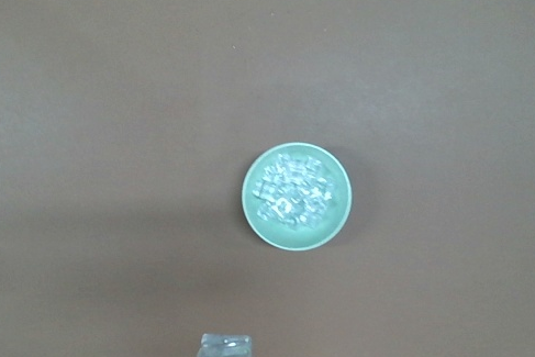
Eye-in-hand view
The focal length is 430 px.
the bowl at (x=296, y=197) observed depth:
564 mm
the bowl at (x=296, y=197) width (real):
145 mm
